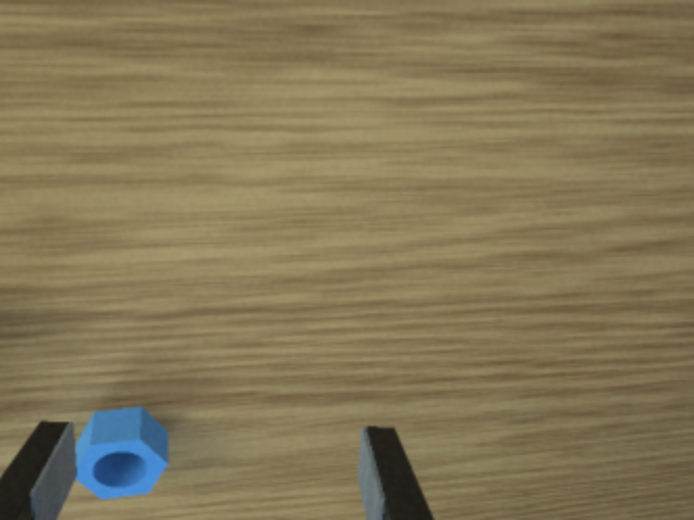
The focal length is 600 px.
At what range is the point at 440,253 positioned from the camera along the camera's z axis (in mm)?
187

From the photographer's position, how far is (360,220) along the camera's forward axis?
17.2 cm

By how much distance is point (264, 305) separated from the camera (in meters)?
0.180

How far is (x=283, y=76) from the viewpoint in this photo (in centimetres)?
14.3

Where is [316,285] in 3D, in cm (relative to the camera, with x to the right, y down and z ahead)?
(-1.0, 0.7, 18.1)

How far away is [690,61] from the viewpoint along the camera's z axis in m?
0.173

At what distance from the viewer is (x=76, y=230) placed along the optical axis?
0.494 feet

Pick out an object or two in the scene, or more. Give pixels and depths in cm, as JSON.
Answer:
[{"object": "nut", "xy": [122, 466], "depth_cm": 19.4}]

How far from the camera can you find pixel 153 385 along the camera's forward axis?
0.186 meters

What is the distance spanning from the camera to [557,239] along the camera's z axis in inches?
7.70
